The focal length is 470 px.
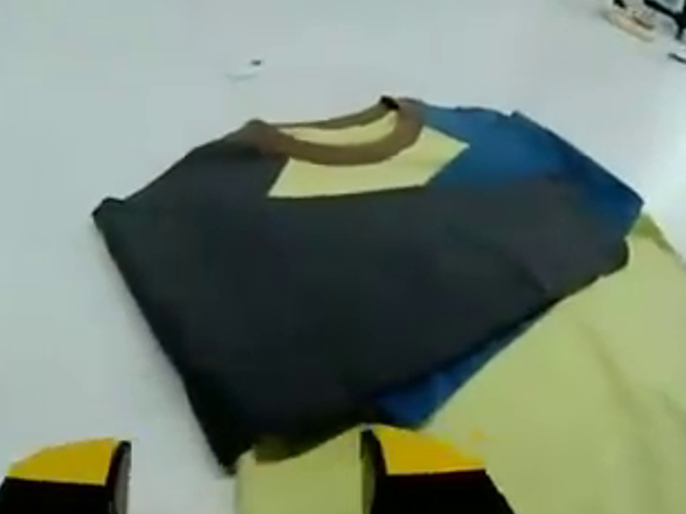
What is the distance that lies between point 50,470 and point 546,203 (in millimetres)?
315

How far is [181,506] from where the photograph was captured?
14.3 centimetres

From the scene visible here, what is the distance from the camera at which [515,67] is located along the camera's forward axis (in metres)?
0.53

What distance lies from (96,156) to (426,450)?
0.873 feet

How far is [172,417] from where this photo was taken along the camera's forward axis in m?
0.17

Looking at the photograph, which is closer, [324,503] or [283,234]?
[324,503]

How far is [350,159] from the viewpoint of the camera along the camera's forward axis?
300mm

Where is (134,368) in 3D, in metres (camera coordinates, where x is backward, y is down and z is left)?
(-0.176, 0.047, 0.083)

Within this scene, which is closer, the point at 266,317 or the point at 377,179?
the point at 266,317

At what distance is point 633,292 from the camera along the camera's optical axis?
0.27m

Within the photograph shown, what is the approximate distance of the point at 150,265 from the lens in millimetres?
207

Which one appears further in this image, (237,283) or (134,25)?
(134,25)

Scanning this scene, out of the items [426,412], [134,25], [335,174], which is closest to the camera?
[426,412]

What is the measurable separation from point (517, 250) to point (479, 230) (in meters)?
0.03

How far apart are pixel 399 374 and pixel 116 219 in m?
0.15

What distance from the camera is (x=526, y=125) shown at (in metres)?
0.39

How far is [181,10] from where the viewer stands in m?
0.50

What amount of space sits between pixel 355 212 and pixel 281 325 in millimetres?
89

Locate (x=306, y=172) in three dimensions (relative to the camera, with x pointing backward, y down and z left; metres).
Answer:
(-0.282, -0.051, 0.022)

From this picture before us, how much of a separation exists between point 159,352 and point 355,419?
85mm

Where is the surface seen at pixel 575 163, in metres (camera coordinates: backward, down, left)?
(-0.352, -0.071, -0.196)

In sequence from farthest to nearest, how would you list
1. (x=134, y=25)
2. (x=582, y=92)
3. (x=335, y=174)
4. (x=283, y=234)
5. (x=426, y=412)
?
(x=582, y=92), (x=134, y=25), (x=335, y=174), (x=283, y=234), (x=426, y=412)

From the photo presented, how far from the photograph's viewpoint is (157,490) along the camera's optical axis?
14.4 centimetres
